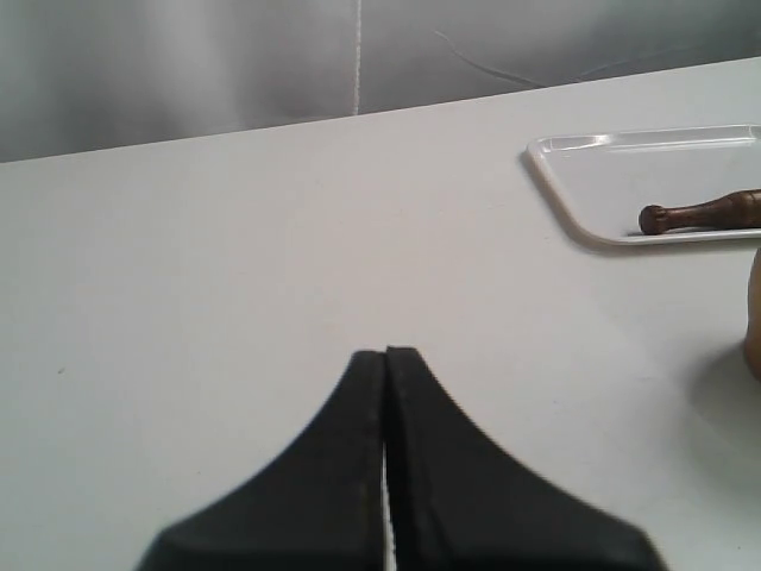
I need to move sideways to line up with the mortar at x=755, y=309, and the move is 19.7 cm to the right.
Distance from the fingertips to the tray at x=595, y=179: 41.6 cm.
The mortar at x=755, y=309 lies ahead of the gripper tips, along the gripper axis, by 18.2 cm.
With respect to the gripper tips, the lateral displacement of the pestle at x=702, y=213 is 22.4 cm to the right.
The depth at the pestle at x=702, y=213 is 41.2 cm.
